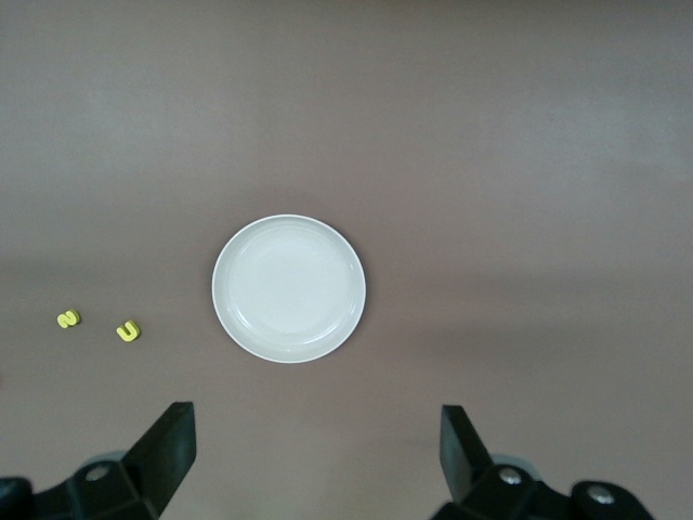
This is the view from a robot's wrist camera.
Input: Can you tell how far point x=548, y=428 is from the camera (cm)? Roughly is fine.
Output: roughly 62cm
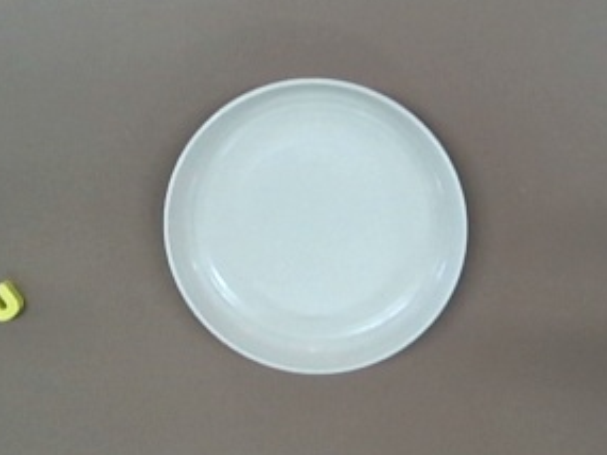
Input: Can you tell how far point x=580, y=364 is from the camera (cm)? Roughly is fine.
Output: roughly 57cm
